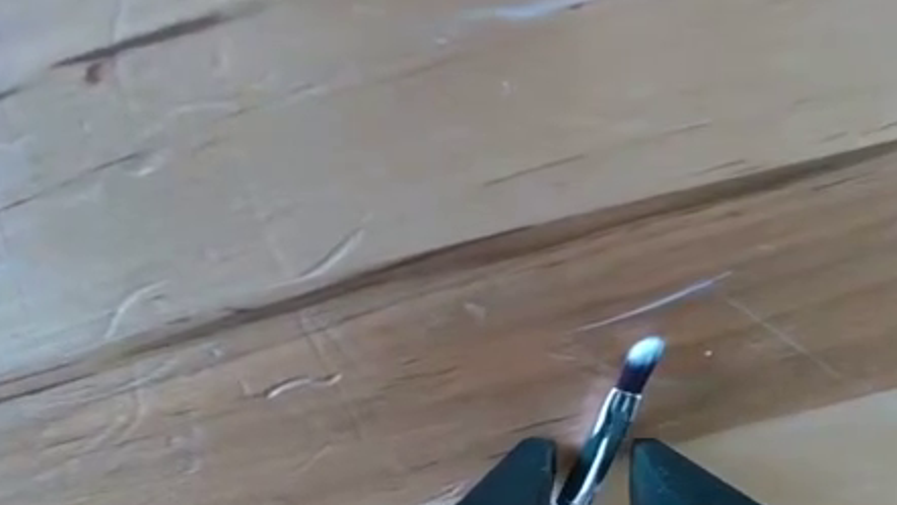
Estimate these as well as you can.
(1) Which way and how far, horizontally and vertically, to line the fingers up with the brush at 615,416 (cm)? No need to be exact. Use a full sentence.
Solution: To aim the arm at the brush at 615,416, jog it 0 centimetres right and 1 centimetre up.
